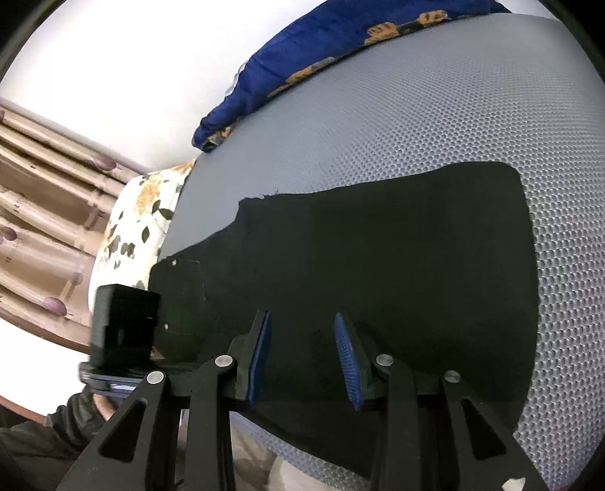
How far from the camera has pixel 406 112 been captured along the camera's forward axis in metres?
0.187

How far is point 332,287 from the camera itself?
177 millimetres

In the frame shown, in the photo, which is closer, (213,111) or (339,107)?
(339,107)

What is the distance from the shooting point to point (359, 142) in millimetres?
216

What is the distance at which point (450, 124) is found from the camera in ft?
0.490

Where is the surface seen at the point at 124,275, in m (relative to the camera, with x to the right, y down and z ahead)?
(-0.570, 0.061, 0.592)

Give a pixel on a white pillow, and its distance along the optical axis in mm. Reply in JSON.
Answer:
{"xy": [139, 215], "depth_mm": 653}

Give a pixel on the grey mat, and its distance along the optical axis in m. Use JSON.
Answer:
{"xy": [435, 121], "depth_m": 0.161}

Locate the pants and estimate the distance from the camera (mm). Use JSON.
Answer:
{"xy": [378, 257], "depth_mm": 160}

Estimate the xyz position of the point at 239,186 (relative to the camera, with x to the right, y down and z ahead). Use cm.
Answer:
(-10.2, -11.6, 36.6)

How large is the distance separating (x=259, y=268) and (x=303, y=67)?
15.30 inches

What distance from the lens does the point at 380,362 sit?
0.256 ft

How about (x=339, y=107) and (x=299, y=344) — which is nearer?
(x=299, y=344)

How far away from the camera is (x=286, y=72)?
0.350 m

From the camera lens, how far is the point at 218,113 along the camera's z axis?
0.484 meters

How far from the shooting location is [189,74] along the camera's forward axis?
0.454 metres

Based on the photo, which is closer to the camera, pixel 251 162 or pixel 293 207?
pixel 293 207

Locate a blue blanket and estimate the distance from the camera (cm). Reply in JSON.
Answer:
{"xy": [302, 64], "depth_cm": 32.9}

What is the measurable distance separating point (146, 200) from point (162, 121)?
0.302m

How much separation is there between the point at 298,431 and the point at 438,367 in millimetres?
113

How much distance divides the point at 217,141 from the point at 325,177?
48.1 cm
